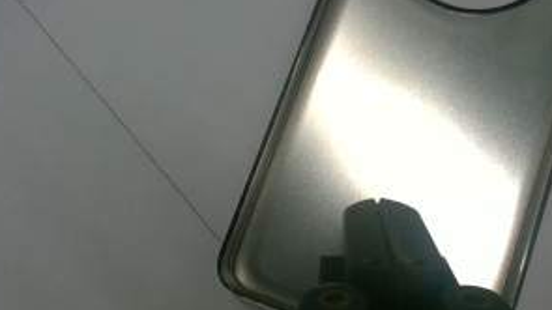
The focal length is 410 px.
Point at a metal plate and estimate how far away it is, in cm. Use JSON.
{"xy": [418, 122], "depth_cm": 12.2}
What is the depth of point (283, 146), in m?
0.12
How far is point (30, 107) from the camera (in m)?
0.14
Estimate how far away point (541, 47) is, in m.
0.12
